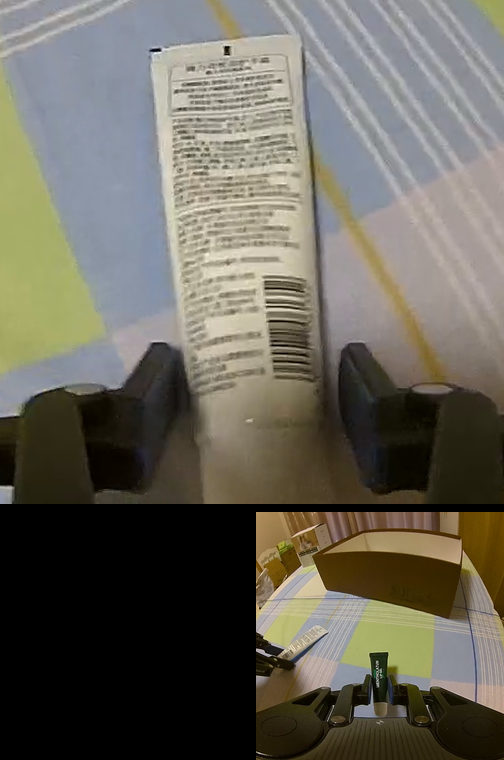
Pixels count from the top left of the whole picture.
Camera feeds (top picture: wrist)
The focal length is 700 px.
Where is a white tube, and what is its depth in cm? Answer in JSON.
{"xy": [242, 240], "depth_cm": 16.3}
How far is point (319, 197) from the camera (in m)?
0.177
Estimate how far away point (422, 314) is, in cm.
16.5
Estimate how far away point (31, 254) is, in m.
0.168
